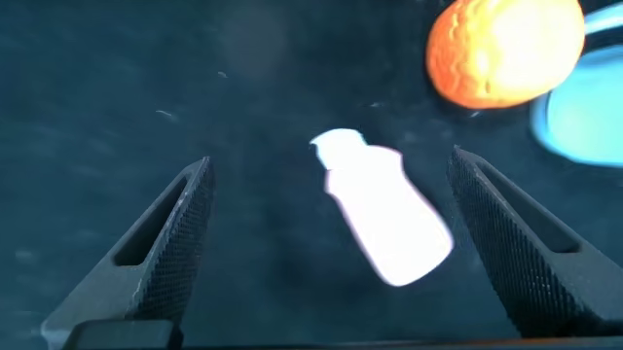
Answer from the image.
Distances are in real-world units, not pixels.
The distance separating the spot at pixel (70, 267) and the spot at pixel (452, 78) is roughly 26.8 cm.
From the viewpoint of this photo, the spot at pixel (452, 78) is 18.1 cm away.
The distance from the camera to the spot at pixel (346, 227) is 22.9 cm.
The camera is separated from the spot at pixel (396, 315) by 24.5 cm.
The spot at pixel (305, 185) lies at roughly 22.0 cm from the camera.
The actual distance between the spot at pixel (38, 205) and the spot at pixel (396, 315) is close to 26.2 cm.
